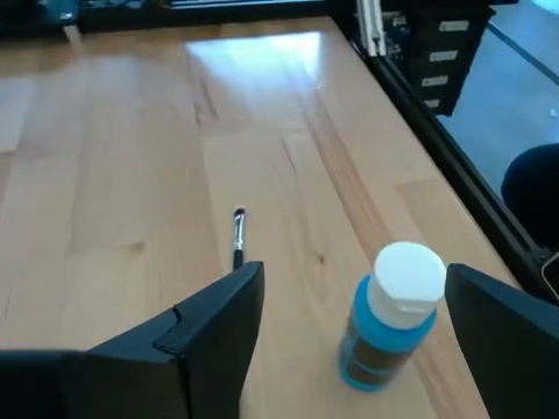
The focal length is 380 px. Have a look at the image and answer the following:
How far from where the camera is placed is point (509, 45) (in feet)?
6.930

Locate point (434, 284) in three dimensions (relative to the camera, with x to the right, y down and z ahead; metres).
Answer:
(0.055, 0.026, 0.127)

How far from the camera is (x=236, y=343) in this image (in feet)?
0.277

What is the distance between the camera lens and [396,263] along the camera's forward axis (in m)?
0.133

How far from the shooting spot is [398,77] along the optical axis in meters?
0.388

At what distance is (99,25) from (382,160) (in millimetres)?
351

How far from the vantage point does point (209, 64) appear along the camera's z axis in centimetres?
40.5

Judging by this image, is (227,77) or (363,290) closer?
(363,290)

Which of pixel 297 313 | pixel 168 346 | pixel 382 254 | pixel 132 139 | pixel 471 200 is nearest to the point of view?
pixel 168 346

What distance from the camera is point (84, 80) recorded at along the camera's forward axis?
0.383m

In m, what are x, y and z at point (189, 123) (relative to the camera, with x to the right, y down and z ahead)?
(-0.078, -0.075, 0.342)

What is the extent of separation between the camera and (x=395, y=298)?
125 millimetres

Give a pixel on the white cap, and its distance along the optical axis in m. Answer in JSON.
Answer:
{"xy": [391, 317], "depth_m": 0.133}

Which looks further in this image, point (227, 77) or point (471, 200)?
point (227, 77)

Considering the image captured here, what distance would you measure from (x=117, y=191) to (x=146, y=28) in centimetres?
25.4

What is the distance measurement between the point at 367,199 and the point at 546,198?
0.471 m

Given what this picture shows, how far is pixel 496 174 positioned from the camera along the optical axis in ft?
4.655

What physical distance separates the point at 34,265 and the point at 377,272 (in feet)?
0.734
